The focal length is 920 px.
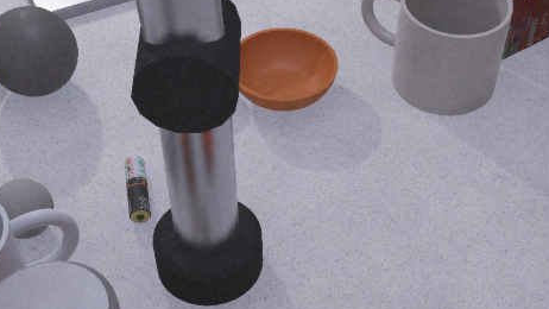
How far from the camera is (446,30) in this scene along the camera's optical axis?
0.74 meters

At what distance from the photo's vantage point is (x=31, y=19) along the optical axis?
26.50 inches

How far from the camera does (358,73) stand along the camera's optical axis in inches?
28.78

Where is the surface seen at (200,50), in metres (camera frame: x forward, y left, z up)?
(0.440, 0.035, 0.049)

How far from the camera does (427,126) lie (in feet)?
2.26

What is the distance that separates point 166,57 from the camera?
0.44 m

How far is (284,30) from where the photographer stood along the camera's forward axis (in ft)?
2.37

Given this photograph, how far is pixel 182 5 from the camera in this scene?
425 mm

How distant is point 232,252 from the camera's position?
567 mm

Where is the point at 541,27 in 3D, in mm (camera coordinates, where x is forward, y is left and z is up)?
(743, -218, 104)

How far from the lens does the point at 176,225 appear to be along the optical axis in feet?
1.82

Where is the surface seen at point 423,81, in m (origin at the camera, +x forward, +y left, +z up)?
(0.681, -0.111, 0.055)
